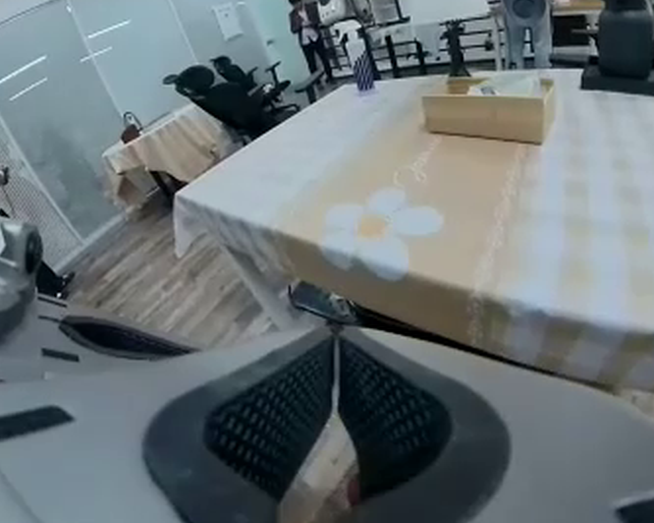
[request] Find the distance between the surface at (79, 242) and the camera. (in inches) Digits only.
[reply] 105.2
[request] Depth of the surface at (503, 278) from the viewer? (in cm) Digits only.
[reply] 28.4
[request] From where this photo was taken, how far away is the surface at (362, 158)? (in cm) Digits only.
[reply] 55.5
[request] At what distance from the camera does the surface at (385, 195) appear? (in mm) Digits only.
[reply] 446
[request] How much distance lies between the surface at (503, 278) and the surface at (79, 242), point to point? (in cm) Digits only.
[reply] 367.0
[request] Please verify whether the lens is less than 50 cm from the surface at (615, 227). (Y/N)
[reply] Y
